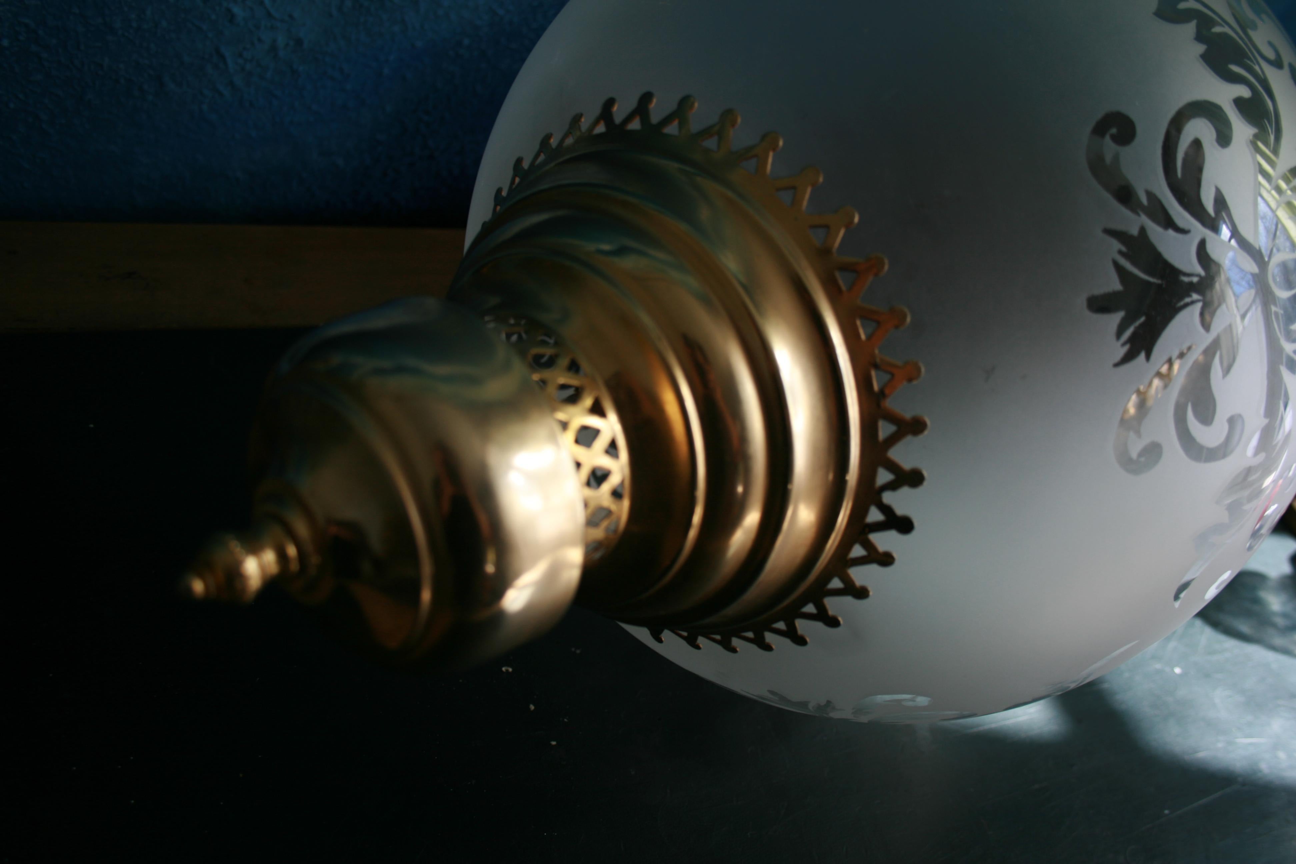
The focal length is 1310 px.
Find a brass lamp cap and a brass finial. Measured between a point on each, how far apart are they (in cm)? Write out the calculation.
Brass lamp cap: pixel (407, 492), depth ≈ 24.2 cm
Brass finial: pixel (241, 564), depth ≈ 24.1 cm
Difference in the image plane ≈ 3.3 cm
Depth difference = 24.2 − 24.1 = 0.1 cm
Straight-line distance = √(difference in the image plane² + depth difference²) = √(3.3² + 0.1²) = 3.3 cm
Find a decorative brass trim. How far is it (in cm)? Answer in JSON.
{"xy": [845, 315], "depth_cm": 29.2}
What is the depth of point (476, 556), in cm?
24.6
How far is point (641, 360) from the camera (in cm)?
29.0
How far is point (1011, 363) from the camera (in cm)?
29.2
